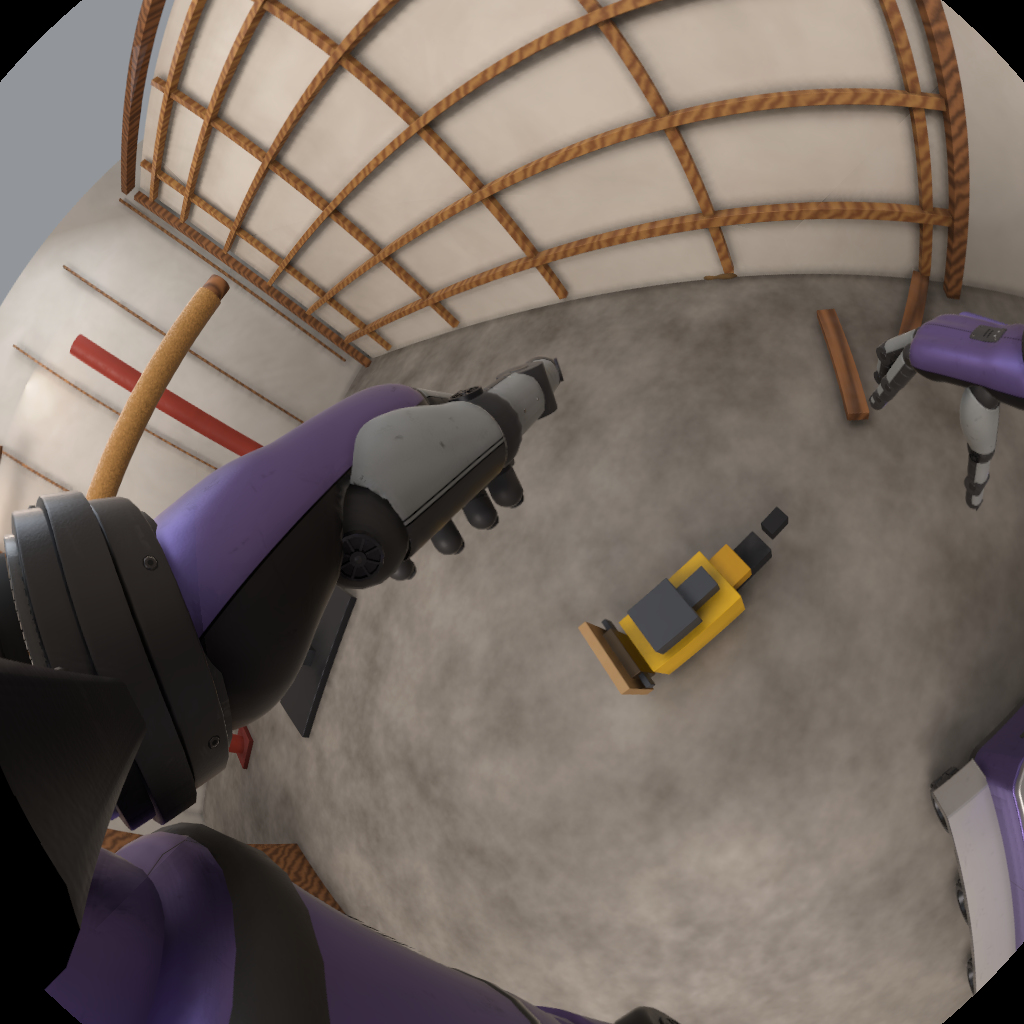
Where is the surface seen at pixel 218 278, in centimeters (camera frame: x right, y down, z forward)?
(-108.3, -86.2, 103.2)

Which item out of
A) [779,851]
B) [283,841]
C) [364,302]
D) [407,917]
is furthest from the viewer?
[364,302]

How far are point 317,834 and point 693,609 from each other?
67.66 inches

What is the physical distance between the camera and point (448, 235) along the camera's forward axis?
1401 mm

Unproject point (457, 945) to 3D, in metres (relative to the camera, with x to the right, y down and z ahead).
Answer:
(-0.161, 1.283, 0.685)

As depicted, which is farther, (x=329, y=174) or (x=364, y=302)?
(x=364, y=302)

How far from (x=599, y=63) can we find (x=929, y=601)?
1.486 meters

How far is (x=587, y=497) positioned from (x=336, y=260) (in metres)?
1.840

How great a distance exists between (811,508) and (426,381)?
182.1cm

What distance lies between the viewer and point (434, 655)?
121.0cm

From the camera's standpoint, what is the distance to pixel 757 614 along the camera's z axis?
72.7 centimetres

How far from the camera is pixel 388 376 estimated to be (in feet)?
7.741

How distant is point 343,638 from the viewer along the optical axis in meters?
1.539

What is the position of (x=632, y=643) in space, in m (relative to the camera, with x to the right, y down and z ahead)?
(0.257, 0.281, 0.803)

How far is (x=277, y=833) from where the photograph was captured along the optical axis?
51.83 inches

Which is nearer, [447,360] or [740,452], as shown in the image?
[740,452]

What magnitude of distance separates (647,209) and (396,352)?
190.7 centimetres

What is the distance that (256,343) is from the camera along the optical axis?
85.14 inches

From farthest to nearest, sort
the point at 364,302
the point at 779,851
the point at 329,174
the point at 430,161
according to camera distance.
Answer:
1. the point at 364,302
2. the point at 329,174
3. the point at 430,161
4. the point at 779,851

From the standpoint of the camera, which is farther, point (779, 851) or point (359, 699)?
point (359, 699)

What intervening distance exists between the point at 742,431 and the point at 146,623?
1.103m

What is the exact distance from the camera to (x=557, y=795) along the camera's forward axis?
31.50 inches

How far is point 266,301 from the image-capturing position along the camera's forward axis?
210.4cm
